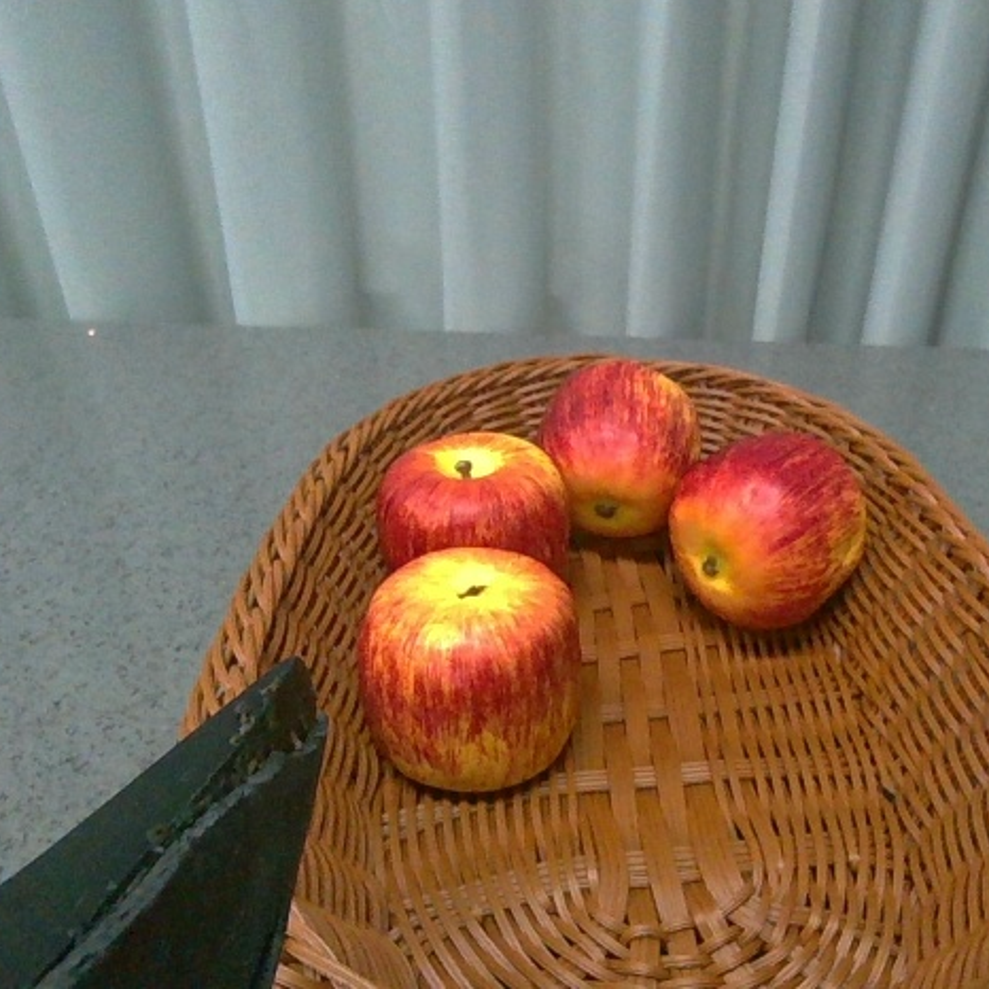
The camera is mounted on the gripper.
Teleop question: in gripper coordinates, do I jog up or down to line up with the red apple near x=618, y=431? Down.
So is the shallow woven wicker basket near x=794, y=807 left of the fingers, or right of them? Right.
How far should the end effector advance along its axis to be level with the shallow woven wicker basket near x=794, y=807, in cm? 9.6 cm.
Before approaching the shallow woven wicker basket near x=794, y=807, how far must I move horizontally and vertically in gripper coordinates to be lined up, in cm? Right by 5.7 cm / down by 14.1 cm.
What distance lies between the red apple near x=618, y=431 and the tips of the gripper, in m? 0.243 m.
